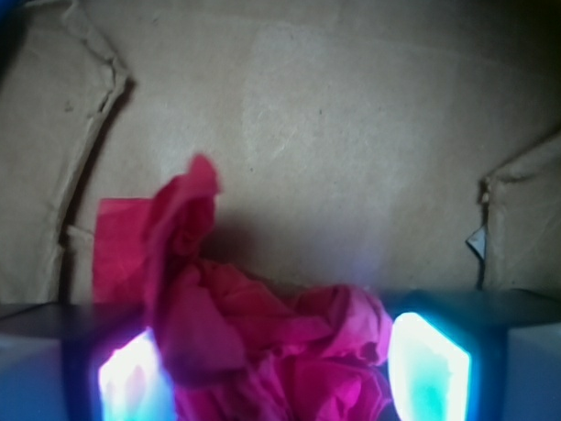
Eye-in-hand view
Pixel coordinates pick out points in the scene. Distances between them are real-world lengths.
**Let me check the distance from point 338,376 to point 403,112. A rough figure will do.**
It's about 6 cm.

**Estimate depth: point 88,200. A rough figure will do.**
Its depth is about 7 cm.

**Is point 338,376 nearer than 10 cm to the camera or not?**
yep

**Checking: how far is point 64,180 from my camera right now? A rough figure will do.**
I'd say 7 cm.

**How far does the camera sit from point 403,112? A rough figure will do.**
It's 7 cm away.

**What is the depth value of point 79,172? A rough figure will do.**
7 cm or so.

**i need the depth for point 42,17
A rough figure will do.**
I'd estimate 7 cm.

